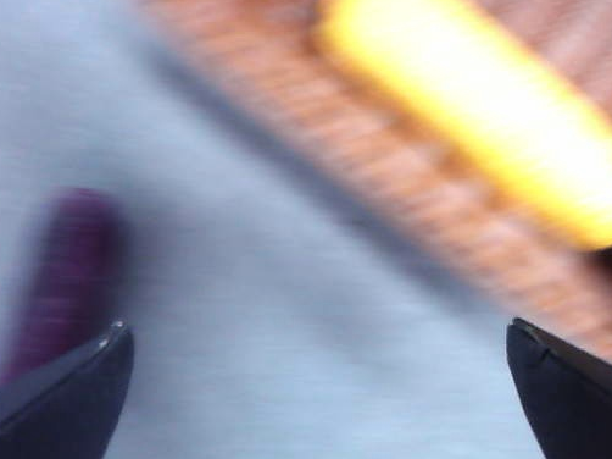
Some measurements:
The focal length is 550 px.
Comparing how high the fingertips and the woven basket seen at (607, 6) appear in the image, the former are lower.
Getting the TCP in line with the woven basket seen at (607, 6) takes 13.4 cm to the right and 7.7 cm up.
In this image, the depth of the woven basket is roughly 26.1 cm.
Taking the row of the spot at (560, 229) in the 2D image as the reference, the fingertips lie below it.
